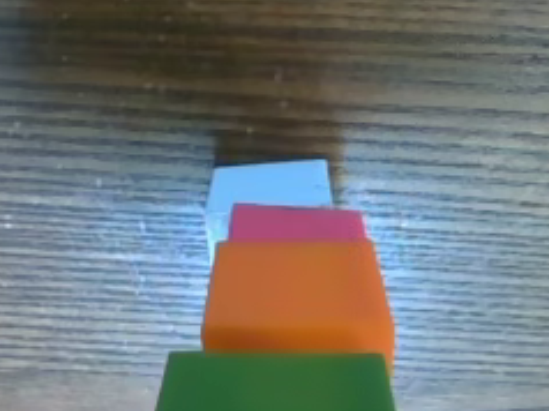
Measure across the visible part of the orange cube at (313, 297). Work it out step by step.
True span ~ 2.4 cm
Edges: (211, 286), (385, 306)
Span in the image = sqrt((385 - 211)**2 + (306 - 286)**2) = 175 px
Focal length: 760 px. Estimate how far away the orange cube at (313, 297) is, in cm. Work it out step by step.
Distance from the camera = focal length * true span / span in the image = 760 * 2.4 / 175 = 10.4 cm
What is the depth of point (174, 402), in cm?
8.4
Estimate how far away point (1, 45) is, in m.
0.161
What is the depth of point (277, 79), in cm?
16.4
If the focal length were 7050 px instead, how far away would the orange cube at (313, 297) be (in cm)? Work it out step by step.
Distance from the camera = focal length * true span / span in the image = 7050 * 2.4 / 175 = 96.7 cm
